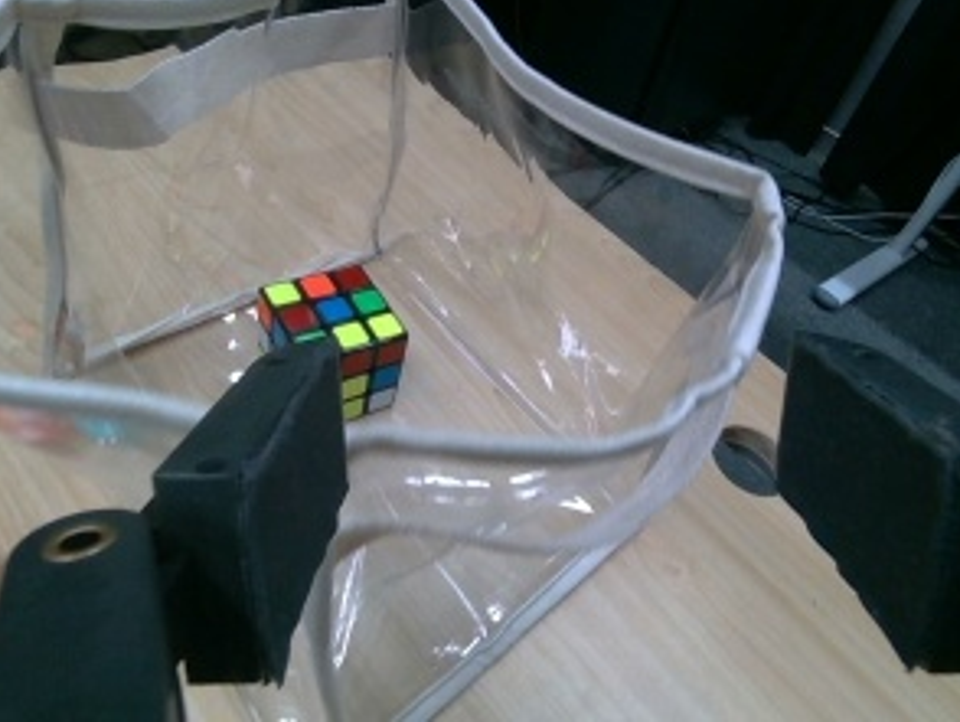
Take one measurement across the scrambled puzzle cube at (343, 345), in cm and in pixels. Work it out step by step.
Physical size: about 7.8 cm
Edge pixels: (301, 279), (382, 406)
Size in pixels = sqrt((382 - 301)^2 + (406 - 279)^2) = 151 px
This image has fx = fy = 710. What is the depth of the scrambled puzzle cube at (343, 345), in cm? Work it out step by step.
Distance = focal length * physical size / size in pixels = 710 * 7.8 / 151 = 36.7 cm
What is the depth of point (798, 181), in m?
2.001
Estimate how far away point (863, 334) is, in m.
1.601
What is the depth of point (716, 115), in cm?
202.1
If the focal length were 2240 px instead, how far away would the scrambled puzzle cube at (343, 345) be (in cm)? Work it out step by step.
Distance = focal length * physical size / size in pixels = 2240 * 7.8 / 151 = 115.7 cm
